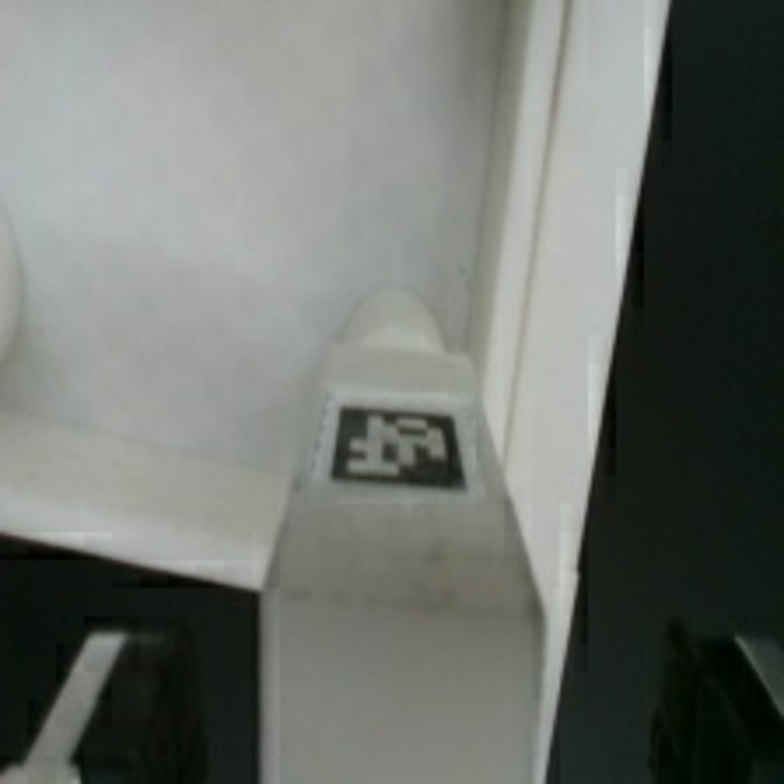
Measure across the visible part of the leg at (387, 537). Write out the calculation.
Actual span ≈ 3.1 cm
Edges: (278, 537), (519, 537)
Span in pixels = 519 − 278 = 241 px
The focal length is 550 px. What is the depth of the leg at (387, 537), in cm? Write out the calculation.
Depth = focal length × actual span ÷ span in pixels = 550 × 3.1 ÷ 241 = 7.1 cm
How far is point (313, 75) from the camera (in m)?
0.14
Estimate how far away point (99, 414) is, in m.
0.15
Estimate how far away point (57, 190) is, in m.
0.14
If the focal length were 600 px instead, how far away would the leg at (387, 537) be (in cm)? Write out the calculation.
Depth = focal length × actual span ÷ span in pixels = 600 × 3.1 ÷ 241 = 7.7 cm
